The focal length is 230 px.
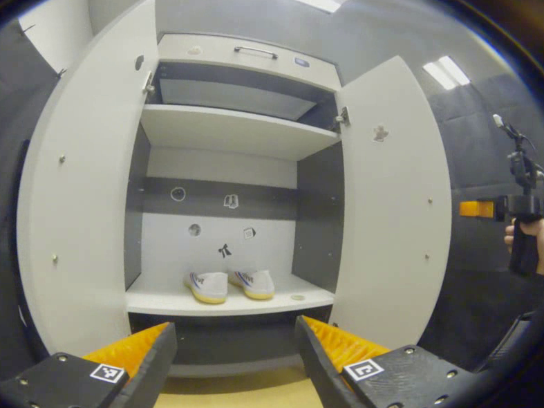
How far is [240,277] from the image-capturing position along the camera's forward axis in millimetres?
552

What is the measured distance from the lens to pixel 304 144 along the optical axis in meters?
0.650

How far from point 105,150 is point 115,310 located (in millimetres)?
303

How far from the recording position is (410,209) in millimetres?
364

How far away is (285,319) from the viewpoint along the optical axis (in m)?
0.765

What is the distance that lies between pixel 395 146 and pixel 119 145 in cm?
51.6

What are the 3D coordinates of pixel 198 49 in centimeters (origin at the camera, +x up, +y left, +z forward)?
(45.7, 16.3, 41.1)

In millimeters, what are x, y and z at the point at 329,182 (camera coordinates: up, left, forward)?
(73, -172, 639)

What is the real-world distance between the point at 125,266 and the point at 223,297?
0.250 meters

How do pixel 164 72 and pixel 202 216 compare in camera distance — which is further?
pixel 202 216

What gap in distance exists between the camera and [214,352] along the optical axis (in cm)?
51.9

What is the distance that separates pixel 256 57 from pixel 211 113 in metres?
0.235

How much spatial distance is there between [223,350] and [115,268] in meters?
0.481

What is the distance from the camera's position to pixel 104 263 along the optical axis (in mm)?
247

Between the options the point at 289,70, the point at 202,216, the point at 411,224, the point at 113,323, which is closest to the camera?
the point at 113,323

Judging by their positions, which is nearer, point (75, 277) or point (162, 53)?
point (75, 277)

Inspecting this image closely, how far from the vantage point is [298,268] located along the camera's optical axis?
0.754m

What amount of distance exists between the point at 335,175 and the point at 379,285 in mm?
355

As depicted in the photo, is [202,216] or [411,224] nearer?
[411,224]

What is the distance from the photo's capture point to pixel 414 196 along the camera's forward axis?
0.355 metres

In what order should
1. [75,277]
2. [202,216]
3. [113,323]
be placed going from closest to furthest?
[75,277] → [113,323] → [202,216]

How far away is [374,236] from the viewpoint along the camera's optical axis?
44.8cm

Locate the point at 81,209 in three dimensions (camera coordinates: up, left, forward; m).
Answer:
(-0.005, 0.210, 0.178)
